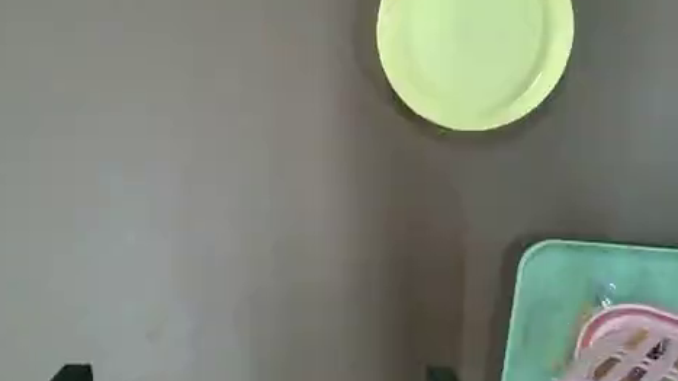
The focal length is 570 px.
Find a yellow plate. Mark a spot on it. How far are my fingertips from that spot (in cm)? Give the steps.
Where the fingertips would meet: at (263, 375), depth ≈ 15.6 cm
Yellow plate: at (476, 28), depth ≈ 53.8 cm
Forward = object depth − fingertip depth = 53.8 − 15.6 = 38.2 cm
Right of the fingertips ≈ 18.5 cm
Down from the fingertips ≈ -20.8 cm
Total distance = √(forward² + right² + down²) = √(38.2² + 18.5² + (-20.8)²) = 47.3 cm
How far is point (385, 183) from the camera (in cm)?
56.0
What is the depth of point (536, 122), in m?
0.554
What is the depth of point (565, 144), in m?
0.557
